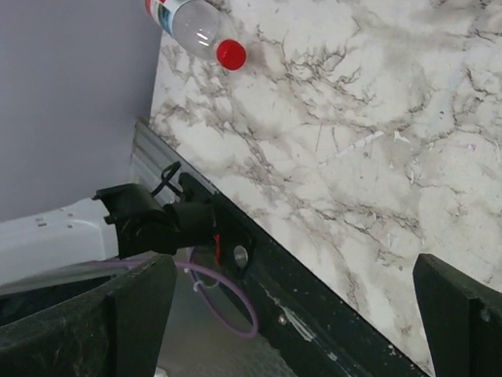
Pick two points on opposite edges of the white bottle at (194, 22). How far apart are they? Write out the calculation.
Actual span ≈ 5.9 cm
Opposite edges: (178, 42), (209, 4)
Span in the image = √((209 − 178)² + (42 − 4)²) = 49 px
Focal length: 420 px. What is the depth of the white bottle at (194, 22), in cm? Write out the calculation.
Depth = focal length × actual span ÷ span in the image = 420 × 5.9 ÷ 49 = 50.6 cm
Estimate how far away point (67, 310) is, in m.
0.093
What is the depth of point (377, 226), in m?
0.397
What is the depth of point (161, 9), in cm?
53.2
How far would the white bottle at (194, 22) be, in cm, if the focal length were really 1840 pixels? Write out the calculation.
Depth = focal length × actual span ÷ span in the image = 1840 × 5.9 ÷ 49 = 221.6 cm
